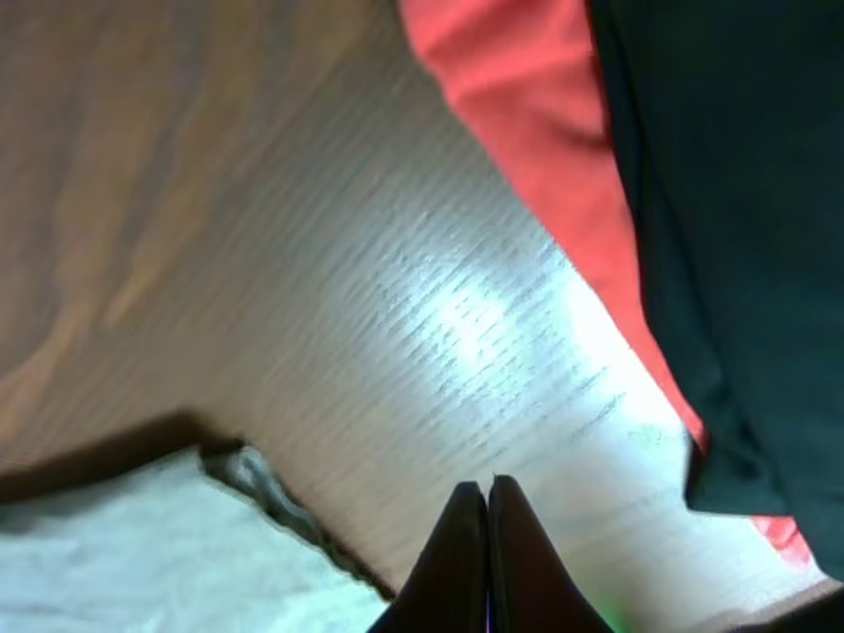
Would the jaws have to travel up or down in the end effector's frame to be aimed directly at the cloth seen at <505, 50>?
up
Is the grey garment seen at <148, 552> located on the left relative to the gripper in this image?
Yes.
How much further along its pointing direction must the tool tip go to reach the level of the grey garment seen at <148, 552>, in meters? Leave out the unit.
0.123
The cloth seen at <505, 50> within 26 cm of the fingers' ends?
Yes.
